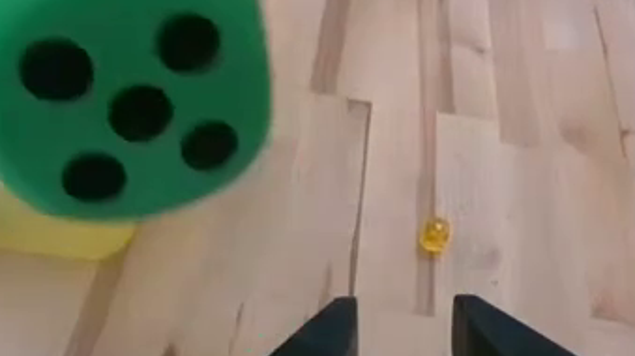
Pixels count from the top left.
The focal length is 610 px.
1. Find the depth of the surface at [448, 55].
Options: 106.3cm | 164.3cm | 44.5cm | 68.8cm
44.5cm
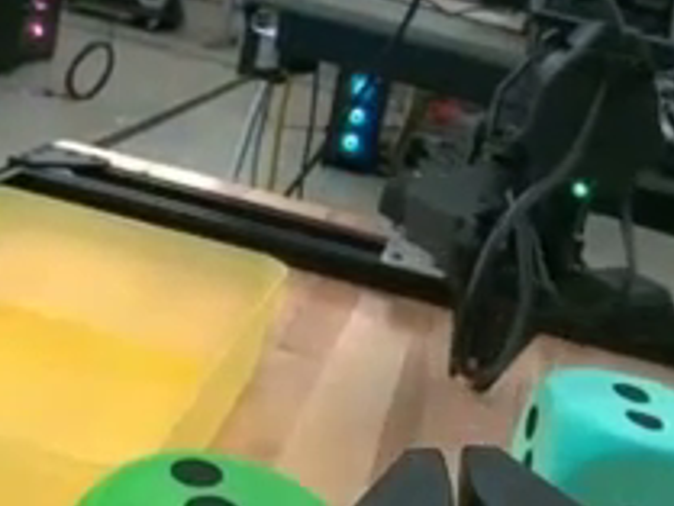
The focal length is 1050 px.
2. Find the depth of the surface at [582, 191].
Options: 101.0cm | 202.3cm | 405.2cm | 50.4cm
50.4cm
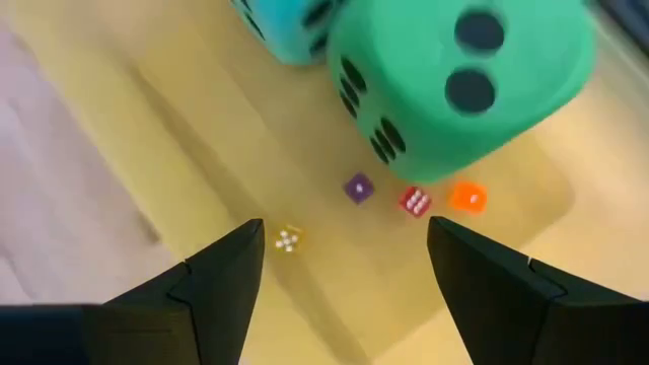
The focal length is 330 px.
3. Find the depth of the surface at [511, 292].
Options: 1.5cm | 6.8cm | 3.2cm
6.8cm
